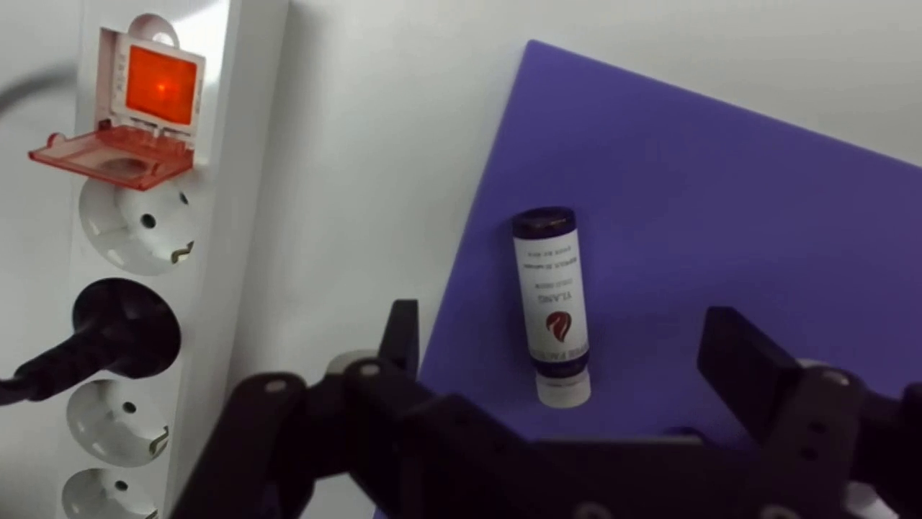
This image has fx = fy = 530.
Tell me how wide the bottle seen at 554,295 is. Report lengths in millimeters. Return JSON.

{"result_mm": 24}

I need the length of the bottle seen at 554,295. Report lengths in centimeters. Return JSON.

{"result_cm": 8.1}

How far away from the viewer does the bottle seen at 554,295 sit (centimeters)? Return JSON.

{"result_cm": 19.6}

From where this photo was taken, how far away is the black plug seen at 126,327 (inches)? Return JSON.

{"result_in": 7.2}

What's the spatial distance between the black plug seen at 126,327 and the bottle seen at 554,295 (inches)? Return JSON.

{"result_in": 5.9}

